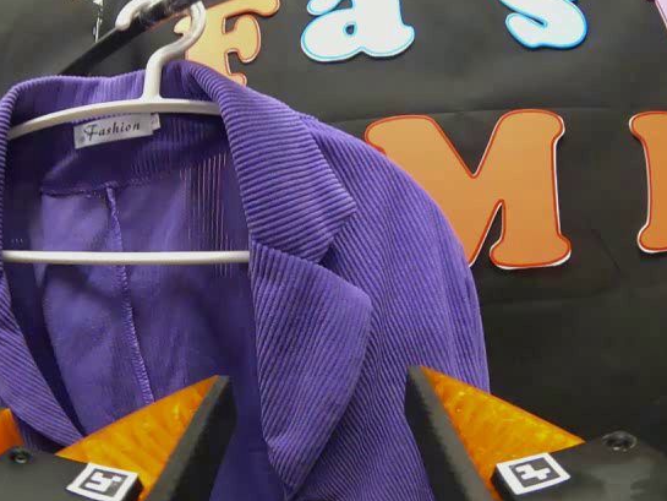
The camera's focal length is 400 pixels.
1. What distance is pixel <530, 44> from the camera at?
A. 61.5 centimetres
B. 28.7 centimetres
A.
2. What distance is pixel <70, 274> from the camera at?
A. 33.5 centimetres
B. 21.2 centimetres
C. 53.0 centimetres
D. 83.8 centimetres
B.
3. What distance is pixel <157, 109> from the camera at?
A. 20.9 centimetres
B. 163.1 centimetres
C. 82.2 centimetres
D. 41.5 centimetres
A.
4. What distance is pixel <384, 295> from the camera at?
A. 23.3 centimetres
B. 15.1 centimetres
A.
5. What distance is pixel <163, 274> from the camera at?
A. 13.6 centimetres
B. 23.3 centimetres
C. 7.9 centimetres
B.
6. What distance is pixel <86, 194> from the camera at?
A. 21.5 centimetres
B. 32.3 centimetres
A.
